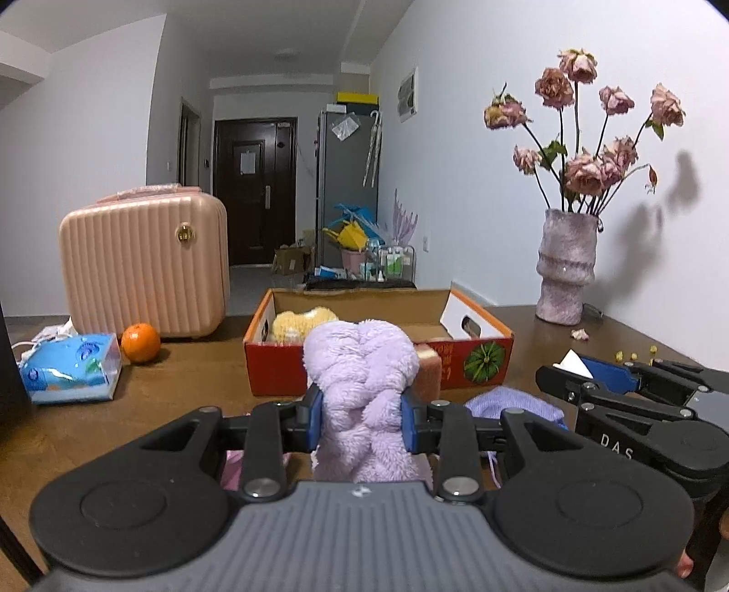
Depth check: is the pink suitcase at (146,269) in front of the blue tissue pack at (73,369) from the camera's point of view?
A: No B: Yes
A
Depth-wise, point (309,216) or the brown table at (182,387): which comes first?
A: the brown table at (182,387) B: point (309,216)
A
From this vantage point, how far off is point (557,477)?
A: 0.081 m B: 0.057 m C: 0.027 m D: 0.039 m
B
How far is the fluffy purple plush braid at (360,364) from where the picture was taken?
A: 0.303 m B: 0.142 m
B
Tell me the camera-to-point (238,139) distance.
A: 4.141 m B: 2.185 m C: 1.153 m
A
